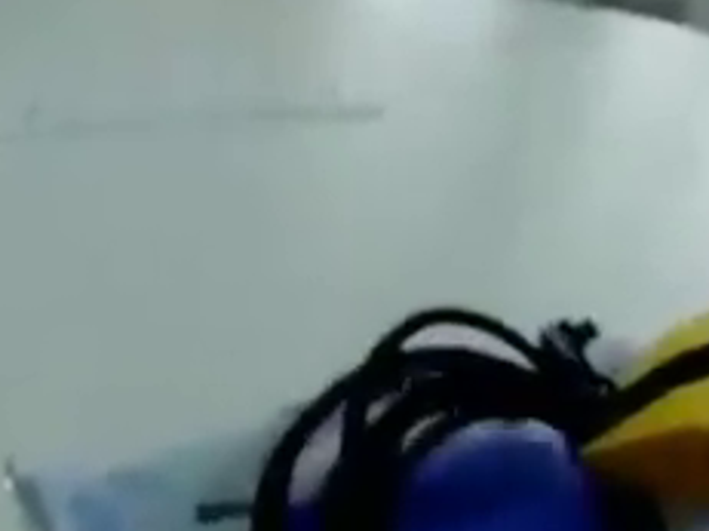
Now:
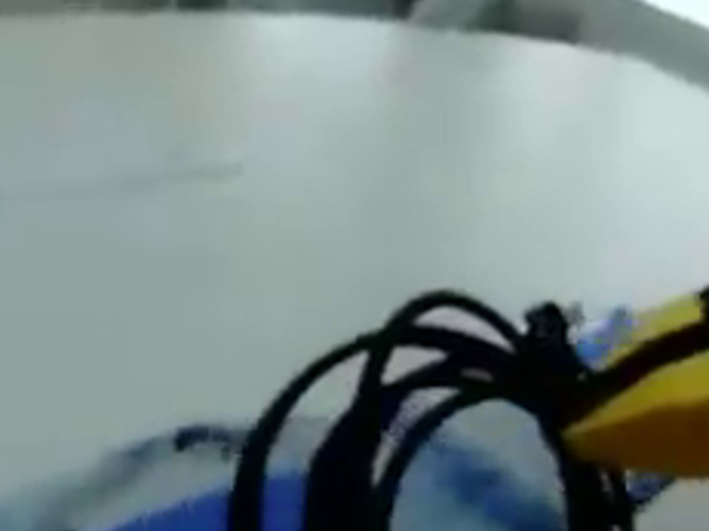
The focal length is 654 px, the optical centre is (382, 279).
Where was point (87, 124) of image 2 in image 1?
[219, 59]
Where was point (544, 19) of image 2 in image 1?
out of view
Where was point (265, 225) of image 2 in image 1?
[429, 169]
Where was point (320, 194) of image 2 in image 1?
[480, 144]
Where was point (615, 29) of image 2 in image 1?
out of view
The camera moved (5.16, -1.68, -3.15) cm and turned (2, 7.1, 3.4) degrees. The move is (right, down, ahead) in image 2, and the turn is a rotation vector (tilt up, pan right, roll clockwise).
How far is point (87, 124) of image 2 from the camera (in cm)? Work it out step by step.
Same point in image 1: (219, 59)
Lens distortion: too large to triangulate
Depth by eye ≈ 50.0 cm
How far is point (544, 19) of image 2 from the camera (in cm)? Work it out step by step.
Same point in image 1: out of view, so can't triangulate
Depth by eye ≈ 257.3 cm
